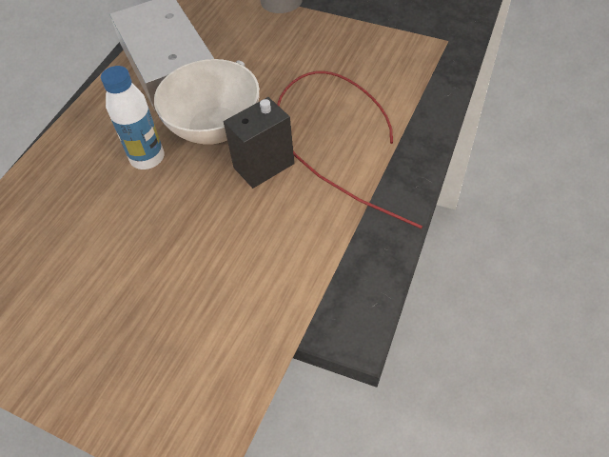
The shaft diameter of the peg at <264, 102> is 11 mm.
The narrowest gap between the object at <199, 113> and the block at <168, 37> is 5 mm.
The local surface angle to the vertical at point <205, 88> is 36°.
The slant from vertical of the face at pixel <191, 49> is 90°.
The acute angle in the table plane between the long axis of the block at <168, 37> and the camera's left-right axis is 63°.
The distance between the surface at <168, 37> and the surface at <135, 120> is 189 mm.
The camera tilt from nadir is 35°.
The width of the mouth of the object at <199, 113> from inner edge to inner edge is 122 mm.
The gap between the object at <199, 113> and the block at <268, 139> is 8 mm.
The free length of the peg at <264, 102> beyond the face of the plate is 11 mm.
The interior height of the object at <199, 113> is 52 mm.
